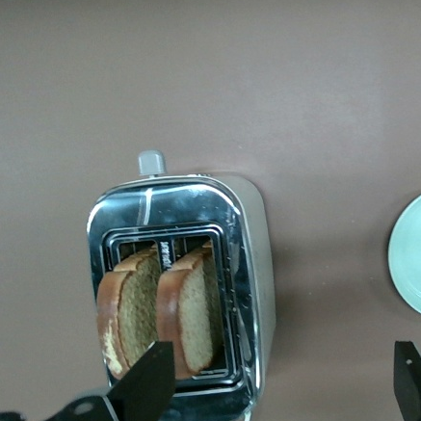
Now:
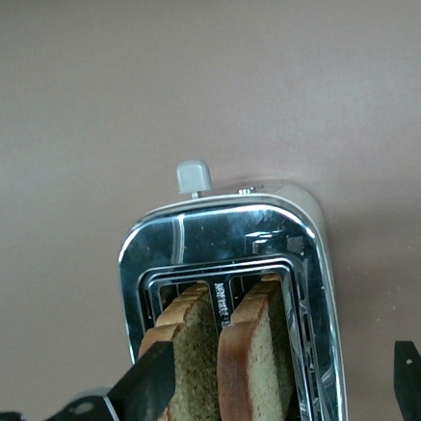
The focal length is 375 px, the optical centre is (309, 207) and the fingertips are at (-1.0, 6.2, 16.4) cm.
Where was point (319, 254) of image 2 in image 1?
[241, 223]
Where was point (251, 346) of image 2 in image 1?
[184, 286]
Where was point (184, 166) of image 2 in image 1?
[144, 154]
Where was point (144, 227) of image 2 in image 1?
[108, 198]
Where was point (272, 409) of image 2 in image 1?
[201, 340]
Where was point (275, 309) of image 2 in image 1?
[210, 267]
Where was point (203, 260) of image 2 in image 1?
[153, 224]
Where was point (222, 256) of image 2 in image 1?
[167, 221]
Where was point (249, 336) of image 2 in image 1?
[182, 278]
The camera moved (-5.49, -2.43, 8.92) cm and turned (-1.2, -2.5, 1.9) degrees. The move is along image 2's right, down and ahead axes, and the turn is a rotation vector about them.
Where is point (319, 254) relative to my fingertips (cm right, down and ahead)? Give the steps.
Match in image 1: (241, 223)
Lens distortion: small
Corrected for the turn = (241, 223) rotated by (1.2, 2.5, -1.9) degrees = (258, 217)
Disparity in x = 258 − 319 = -61 px
Pixels from centre = 258 − 309 = -51 px
Depth = (focal length × move right − pixels from centre × move ahead) / disparity = (375 × (-5.49) − (-51) × 8.92) / (-61) = (-2058.75 − (-454.92)) / (-61) = -1603.83 / (-61) = 26.3 cm
Right of the camera = (x − centre x) × depth / focal length = (319 − 309) × 26.3 / 375 = 0.7 cm
Down from the camera = (y − centre y) × depth / focal length = (254 − 207) × 26.3 / 375 = 3.3 cm
Offset = (right, down, depth) − fingertips = (0.7, 3.3, 26.3) − (-1.0, 6.2, 16.4) = (1.7, -2.9, 9.9) cm
Between the fingers? no
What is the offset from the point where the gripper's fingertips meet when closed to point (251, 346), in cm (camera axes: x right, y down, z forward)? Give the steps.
Match in image 1: (184, 286)
Lens distortion: small
Corrected for the turn = (184, 286) rotated by (1.2, 2.5, -1.9) degrees = (205, 281)
Disparity in y = 281 − 346 = -65 px
Pixels from centre = 281 − 207 = 74 px
Depth = (focal length × move down − pixels from centre × move ahead) / disparity = (375 × (-2.43) − 74 × 8.92) / (-65) = (-911.25 − 660.08) / (-65) = -1571.33 / (-65) = 24.2 cm
Right of the camera = (x − centre x) × depth / focal length = (251 − 309) × 24.2 / 375 = -3.7 cm
Down from the camera = (y − centre y) × depth / focal length = (346 − 207) × 24.2 / 375 = 9.0 cm
Offset = (right, down, depth) − fingertips = (-3.7, 9.0, 24.2) − (-1.0, 6.2, 16.4) = (-2.7, 2.8, 7.8) cm
Between the fingers? no
